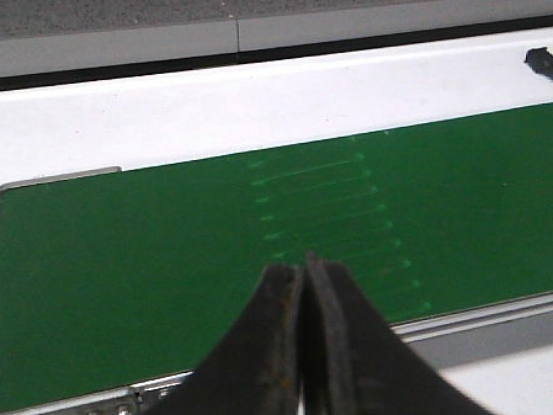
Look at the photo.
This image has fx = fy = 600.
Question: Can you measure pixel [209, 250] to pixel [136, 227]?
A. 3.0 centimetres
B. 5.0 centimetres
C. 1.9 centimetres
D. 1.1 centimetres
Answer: B

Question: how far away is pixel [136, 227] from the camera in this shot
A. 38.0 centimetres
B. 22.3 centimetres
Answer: A

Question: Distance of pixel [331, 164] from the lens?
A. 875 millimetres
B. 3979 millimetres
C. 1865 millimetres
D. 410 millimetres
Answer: D

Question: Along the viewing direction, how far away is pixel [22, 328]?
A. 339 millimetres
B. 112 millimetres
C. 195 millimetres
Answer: A

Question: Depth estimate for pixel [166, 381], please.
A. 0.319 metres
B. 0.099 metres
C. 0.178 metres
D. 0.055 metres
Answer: A

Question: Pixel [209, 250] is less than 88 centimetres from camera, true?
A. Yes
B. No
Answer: A

